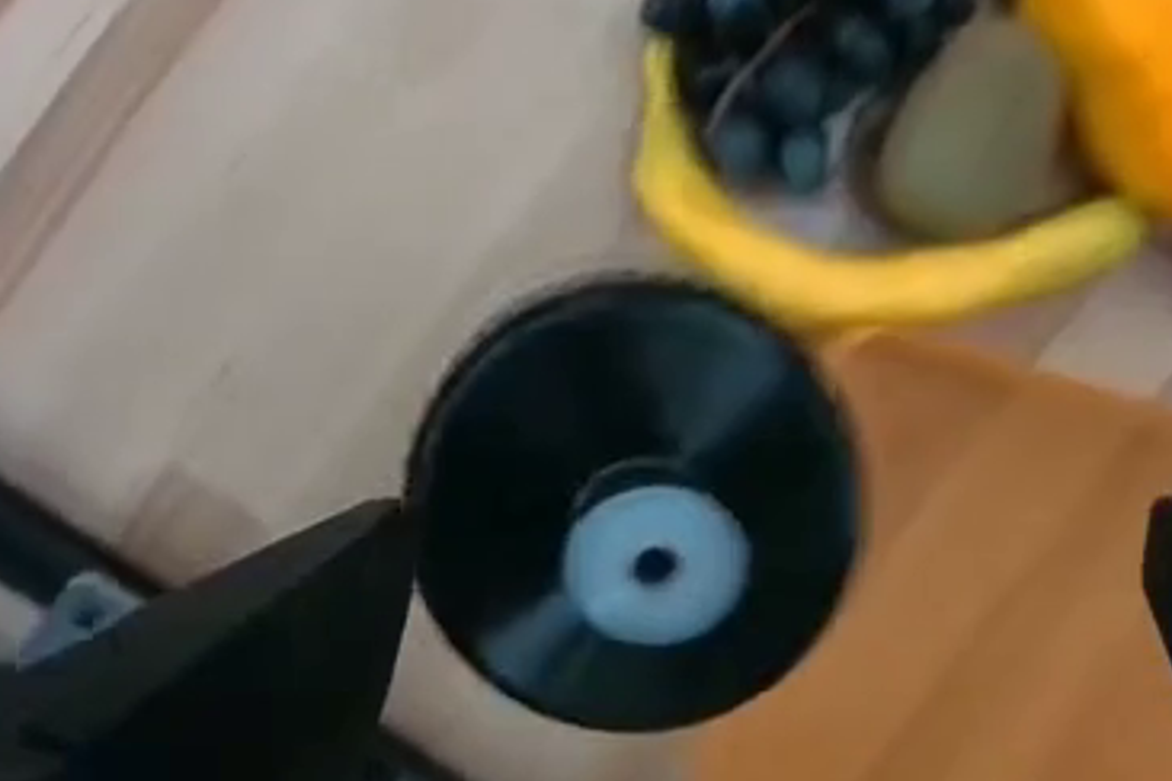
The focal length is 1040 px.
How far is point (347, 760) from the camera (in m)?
0.094
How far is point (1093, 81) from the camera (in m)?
0.317
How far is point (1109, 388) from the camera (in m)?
0.368
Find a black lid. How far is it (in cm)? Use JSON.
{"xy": [635, 507], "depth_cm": 11.8}
